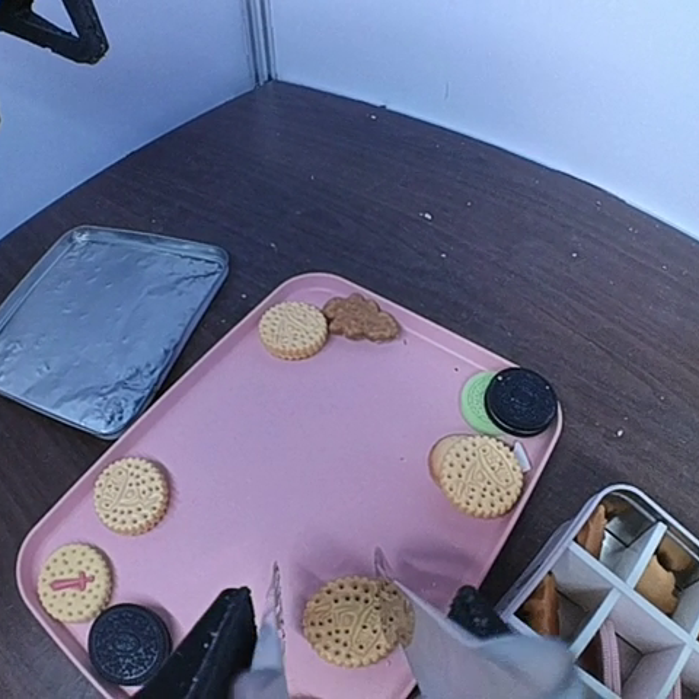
<question>Tell me the sideways distance I'd have to cover to line up with the silver tray at [82, 342].
A) 203 mm left
B) 203 mm right</question>
<answer>A</answer>
<question>Tell the distance of the fingers tips to the pink tray at [296, 459].
A) 350 mm
B) 111 mm
C) 62 mm
D) 197 mm</question>
<answer>D</answer>
<question>how far is the silver tray at [82, 342] in front of gripper along the direction its pointing
A) 257 mm
B) 156 mm</question>
<answer>A</answer>
